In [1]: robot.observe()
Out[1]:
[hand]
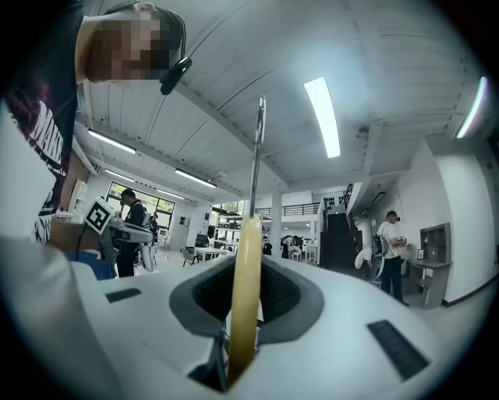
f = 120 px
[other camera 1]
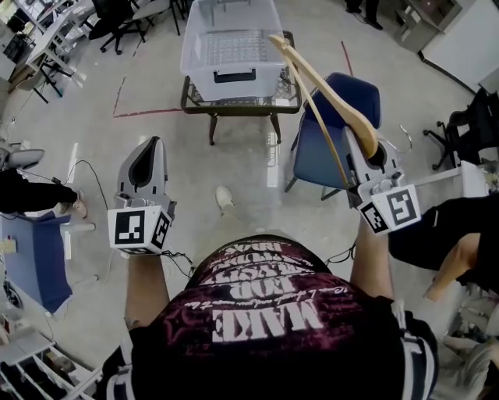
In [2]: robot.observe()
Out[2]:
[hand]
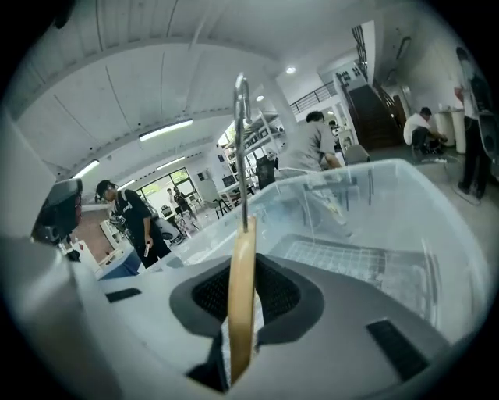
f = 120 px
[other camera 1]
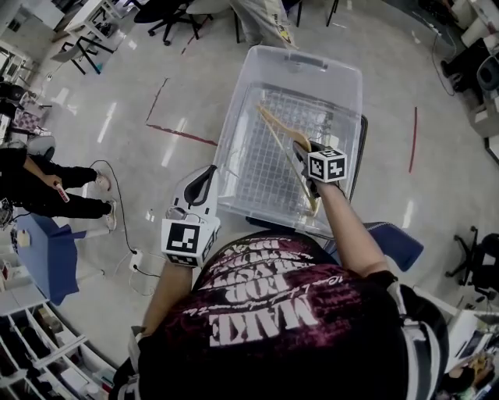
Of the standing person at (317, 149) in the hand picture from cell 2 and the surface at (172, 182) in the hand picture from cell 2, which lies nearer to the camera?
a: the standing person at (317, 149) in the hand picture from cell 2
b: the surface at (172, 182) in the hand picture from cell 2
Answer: a
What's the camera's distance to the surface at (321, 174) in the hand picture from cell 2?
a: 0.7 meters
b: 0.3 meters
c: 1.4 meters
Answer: b
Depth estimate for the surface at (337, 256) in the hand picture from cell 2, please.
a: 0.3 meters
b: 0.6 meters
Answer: a
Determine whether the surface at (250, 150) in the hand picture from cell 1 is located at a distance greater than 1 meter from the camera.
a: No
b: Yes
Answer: b
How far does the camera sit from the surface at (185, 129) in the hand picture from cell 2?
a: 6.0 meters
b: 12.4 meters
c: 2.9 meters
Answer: c
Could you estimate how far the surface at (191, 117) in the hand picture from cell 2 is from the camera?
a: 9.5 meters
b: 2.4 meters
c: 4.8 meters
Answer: b
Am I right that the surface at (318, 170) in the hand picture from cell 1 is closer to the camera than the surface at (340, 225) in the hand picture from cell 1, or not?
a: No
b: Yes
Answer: b
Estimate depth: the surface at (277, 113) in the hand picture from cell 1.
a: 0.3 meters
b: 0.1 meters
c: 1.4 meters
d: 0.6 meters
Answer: c
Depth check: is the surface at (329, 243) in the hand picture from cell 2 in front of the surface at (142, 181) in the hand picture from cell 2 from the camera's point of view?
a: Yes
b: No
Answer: a
